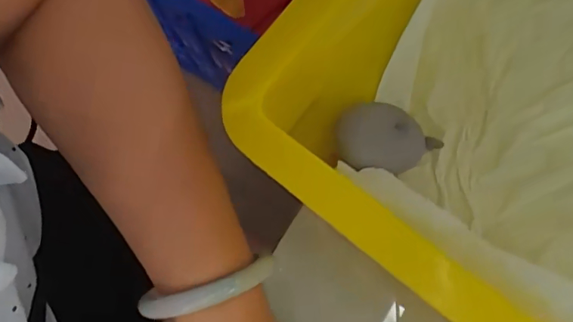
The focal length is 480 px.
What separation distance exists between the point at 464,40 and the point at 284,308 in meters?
0.188

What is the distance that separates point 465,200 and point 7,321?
236 mm

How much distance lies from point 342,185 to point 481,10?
17.2 centimetres

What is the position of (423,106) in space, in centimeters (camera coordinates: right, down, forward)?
(7.9, -3.2, 27.5)

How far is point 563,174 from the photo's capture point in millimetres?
268

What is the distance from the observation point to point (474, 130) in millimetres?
275

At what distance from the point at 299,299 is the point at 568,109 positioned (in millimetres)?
190

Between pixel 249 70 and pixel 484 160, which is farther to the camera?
pixel 484 160

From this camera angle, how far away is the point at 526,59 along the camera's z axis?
283mm

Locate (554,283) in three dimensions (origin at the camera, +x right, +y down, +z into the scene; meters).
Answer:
(0.127, 0.058, 0.226)

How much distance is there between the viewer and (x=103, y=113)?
0.743ft

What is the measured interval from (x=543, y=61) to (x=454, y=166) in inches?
3.32

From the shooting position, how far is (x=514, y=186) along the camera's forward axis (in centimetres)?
27.0

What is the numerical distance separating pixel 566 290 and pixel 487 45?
143 mm

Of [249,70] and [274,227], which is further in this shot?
[274,227]

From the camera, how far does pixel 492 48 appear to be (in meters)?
0.284

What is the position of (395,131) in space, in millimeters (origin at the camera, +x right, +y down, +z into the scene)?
(58, -15, 252)

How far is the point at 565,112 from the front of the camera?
276 mm

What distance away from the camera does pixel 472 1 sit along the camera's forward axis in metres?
0.291

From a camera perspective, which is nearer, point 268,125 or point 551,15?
point 268,125

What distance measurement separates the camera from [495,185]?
271 millimetres
